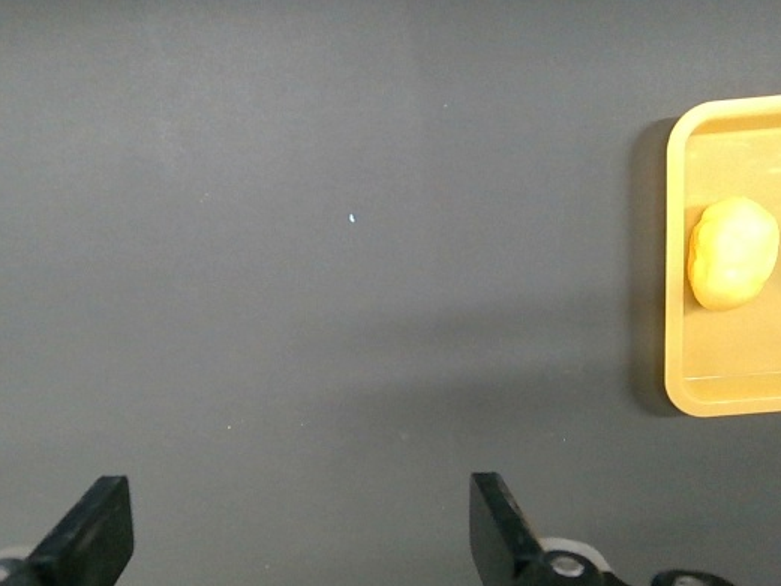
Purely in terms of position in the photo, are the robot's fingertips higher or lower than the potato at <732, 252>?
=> lower
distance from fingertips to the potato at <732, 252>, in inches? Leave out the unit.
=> 17.3
